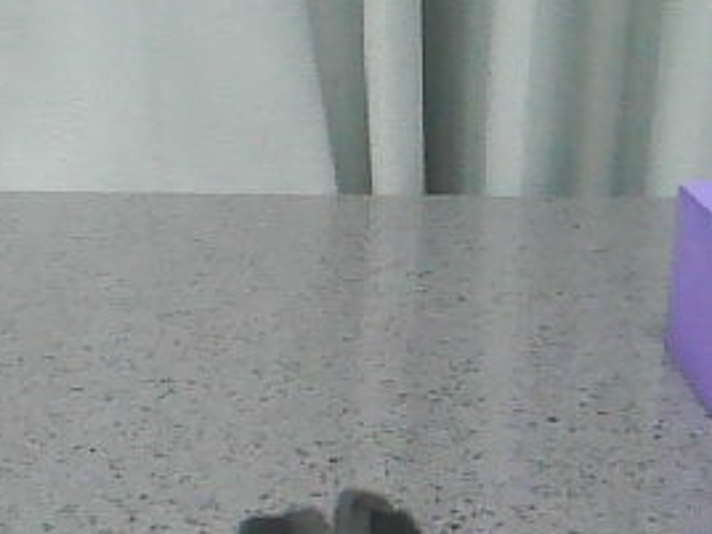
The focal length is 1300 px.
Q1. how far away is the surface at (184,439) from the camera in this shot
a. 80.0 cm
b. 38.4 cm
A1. b. 38.4 cm

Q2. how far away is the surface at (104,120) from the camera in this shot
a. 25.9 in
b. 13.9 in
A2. a. 25.9 in

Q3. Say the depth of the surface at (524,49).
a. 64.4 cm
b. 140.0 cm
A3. a. 64.4 cm

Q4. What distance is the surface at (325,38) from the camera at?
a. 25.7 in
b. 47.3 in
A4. a. 25.7 in

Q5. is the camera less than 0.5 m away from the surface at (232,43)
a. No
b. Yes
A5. a. No

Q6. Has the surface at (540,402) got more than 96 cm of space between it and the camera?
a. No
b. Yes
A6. a. No

